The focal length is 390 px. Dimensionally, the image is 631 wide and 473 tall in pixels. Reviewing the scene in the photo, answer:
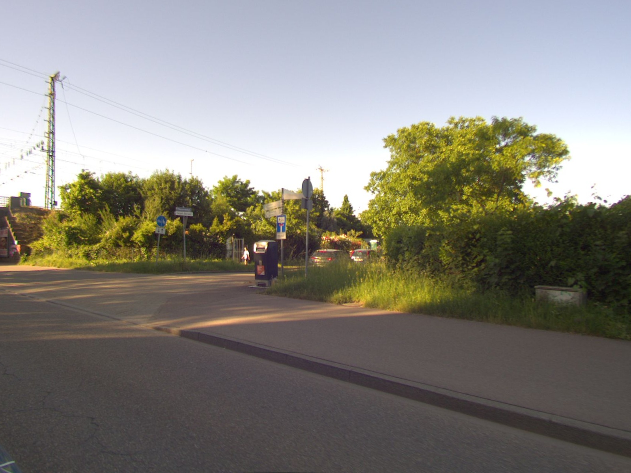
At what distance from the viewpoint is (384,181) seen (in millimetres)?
38886

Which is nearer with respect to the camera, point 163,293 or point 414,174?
point 163,293

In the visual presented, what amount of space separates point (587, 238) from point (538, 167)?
3.61 metres

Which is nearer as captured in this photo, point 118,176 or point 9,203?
point 9,203

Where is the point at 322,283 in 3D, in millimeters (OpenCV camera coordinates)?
(200, 1348, 11599)

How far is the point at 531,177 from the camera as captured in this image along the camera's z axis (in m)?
10.3

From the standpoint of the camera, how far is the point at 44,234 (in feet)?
124

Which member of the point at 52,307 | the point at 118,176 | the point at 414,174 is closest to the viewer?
the point at 52,307

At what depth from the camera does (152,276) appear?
63.0 feet

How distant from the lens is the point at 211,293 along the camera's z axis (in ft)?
41.3

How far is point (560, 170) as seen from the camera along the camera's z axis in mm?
10545

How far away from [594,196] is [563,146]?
8.91 ft

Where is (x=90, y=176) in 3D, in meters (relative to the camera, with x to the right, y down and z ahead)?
(-23.74, -6.18, 39.76)

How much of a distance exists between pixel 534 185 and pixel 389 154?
29.4 m

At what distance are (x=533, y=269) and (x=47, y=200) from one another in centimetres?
5077

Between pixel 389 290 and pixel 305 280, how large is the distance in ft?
10.5

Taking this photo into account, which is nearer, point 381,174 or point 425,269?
point 425,269

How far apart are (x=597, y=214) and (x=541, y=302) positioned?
1.86 metres

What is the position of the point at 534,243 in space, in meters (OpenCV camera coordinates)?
(4.45, 0.13, 8.42)

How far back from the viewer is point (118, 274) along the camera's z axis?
2093cm

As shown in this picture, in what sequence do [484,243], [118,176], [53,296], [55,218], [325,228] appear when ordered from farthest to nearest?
[325,228], [118,176], [55,218], [53,296], [484,243]

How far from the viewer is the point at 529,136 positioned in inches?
420

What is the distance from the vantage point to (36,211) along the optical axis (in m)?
40.5
